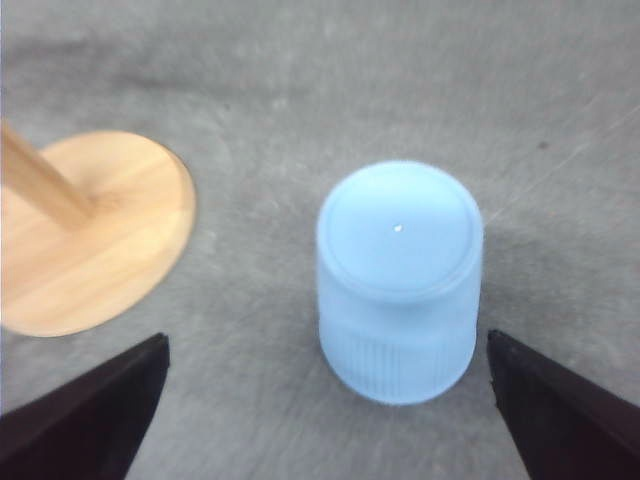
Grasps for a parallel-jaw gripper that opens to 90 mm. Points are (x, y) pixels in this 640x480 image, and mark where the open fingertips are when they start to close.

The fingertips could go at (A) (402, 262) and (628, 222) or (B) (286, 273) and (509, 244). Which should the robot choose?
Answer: B

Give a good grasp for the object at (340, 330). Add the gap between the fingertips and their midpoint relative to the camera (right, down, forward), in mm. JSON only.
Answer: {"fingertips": [[298, 276], [502, 281]], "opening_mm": 79, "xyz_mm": [27, 16, 177]}

